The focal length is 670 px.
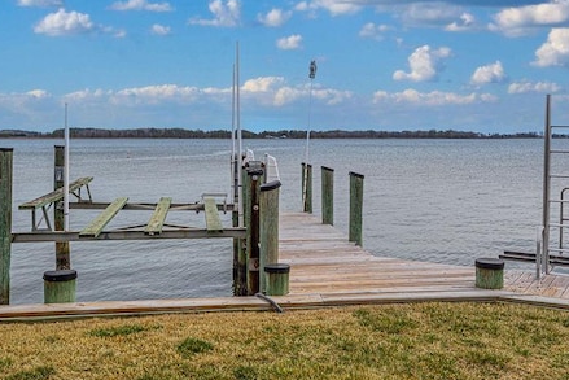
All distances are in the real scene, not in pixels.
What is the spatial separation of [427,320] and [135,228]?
4288 millimetres

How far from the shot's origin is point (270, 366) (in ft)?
16.8

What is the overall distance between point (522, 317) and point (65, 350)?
169 inches

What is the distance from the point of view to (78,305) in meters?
6.87

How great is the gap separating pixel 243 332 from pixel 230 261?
37.4ft

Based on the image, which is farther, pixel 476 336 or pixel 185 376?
pixel 476 336

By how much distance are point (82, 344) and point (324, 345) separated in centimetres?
203

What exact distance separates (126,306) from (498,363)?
3694mm

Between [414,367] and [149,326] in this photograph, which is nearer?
[414,367]

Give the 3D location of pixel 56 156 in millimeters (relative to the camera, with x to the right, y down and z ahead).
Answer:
(-5301, -790, 15737)

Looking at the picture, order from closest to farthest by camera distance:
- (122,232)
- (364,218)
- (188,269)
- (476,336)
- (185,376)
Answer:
(185,376) < (476,336) < (122,232) < (188,269) < (364,218)

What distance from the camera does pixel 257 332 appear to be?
19.9 ft

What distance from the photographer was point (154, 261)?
17.4 meters

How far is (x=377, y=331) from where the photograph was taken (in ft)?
20.1

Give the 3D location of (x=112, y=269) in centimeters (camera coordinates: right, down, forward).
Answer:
(-420, 193, 1657)

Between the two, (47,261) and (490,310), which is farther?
(47,261)

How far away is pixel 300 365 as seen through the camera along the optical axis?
5160 millimetres

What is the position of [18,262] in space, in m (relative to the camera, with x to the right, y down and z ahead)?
(-6.68, 1.82, 17.18)

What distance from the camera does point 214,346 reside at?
564cm

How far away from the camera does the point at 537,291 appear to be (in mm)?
7775

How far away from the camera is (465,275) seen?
8.59 meters

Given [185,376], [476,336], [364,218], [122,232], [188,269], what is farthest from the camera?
[364,218]

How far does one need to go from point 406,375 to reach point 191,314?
2.66 m
